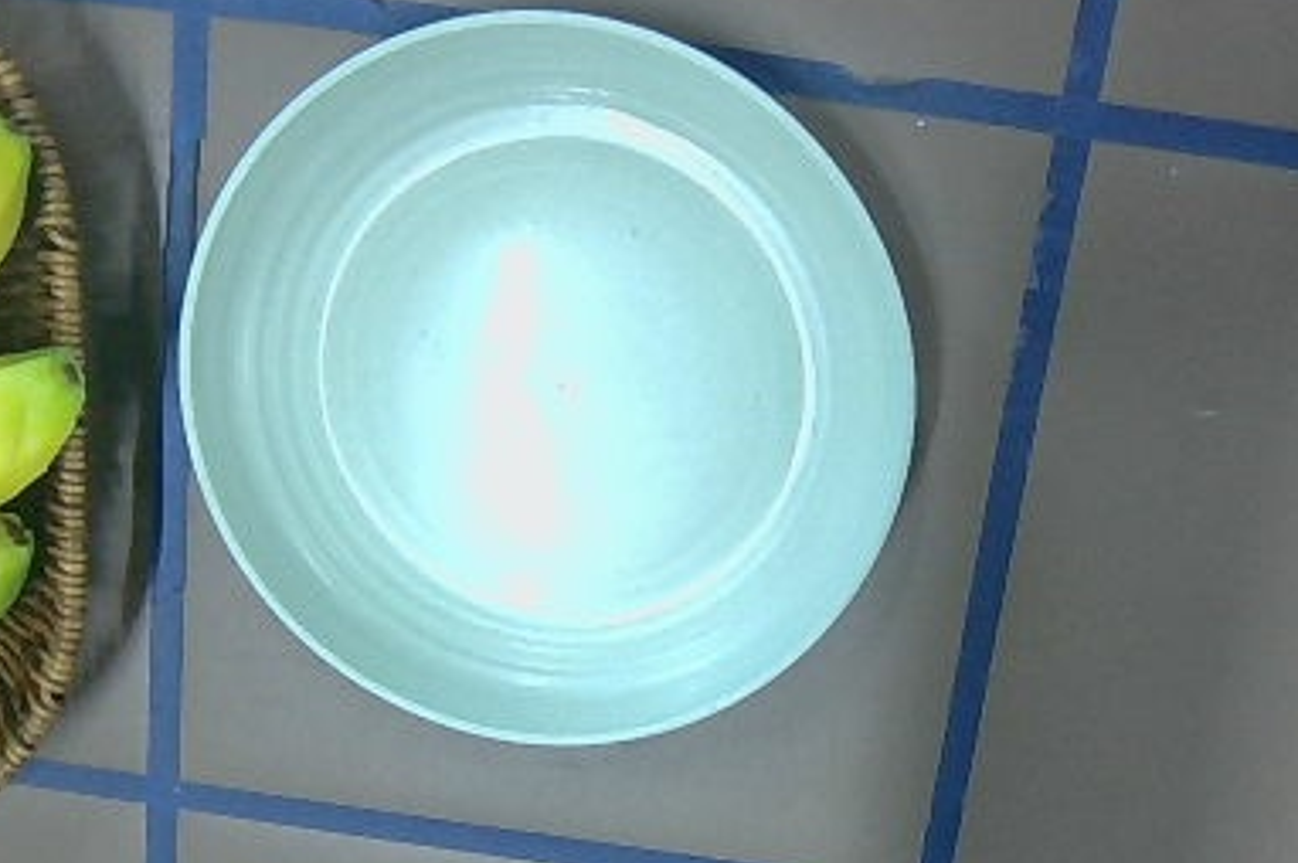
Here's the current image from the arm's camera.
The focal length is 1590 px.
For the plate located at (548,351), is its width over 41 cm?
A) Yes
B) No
B
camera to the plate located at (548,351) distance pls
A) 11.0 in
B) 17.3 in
B
